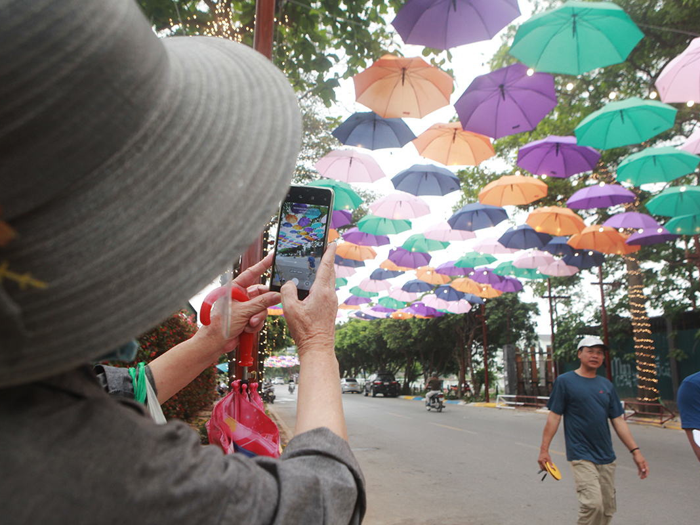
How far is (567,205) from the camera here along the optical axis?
1108cm

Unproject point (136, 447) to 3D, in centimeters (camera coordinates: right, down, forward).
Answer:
(-26, 23, 61)

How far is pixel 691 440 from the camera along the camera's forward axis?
272cm

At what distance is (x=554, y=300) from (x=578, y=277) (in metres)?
3.24

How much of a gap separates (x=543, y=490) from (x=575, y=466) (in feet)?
8.71

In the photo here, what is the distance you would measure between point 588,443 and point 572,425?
0.63 ft

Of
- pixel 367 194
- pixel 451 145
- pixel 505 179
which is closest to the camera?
pixel 451 145

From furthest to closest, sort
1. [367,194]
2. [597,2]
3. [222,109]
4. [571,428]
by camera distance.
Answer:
1. [367,194]
2. [597,2]
3. [571,428]
4. [222,109]

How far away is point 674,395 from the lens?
1761cm

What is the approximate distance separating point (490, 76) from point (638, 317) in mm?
12148

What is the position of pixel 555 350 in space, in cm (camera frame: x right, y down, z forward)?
(896, 385, 2200)

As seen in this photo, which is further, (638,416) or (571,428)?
(638,416)

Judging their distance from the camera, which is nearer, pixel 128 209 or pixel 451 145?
pixel 128 209

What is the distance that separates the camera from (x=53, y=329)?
577 millimetres

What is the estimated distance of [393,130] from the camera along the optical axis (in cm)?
791

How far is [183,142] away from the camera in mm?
694

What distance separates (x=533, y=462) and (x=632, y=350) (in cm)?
1377

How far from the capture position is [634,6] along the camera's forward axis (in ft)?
44.1

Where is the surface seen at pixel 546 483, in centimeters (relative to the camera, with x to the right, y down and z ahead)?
(278, 313, 712)

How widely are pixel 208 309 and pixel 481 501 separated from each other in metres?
5.77

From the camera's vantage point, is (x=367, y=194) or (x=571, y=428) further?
(x=367, y=194)

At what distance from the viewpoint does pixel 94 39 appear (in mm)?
595

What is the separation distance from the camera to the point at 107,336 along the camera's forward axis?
0.60 metres
